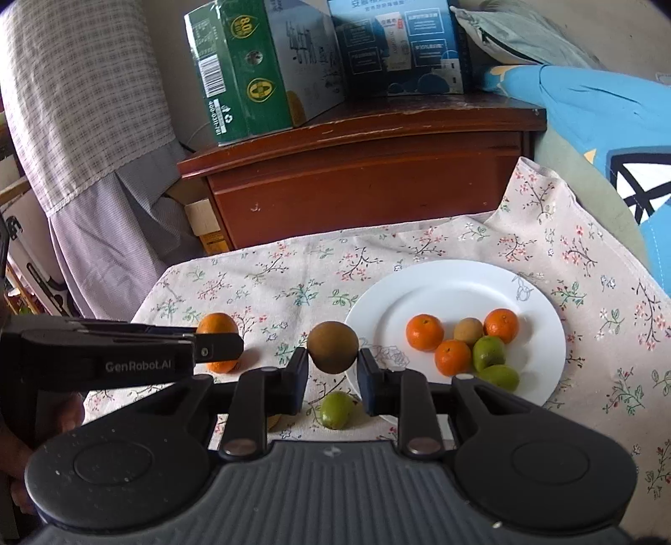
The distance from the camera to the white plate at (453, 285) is 31.6cm.
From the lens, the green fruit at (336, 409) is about 22.2cm away.
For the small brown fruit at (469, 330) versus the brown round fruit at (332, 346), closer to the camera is the brown round fruit.
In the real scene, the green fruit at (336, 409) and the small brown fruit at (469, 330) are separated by 12.7cm, point to point.
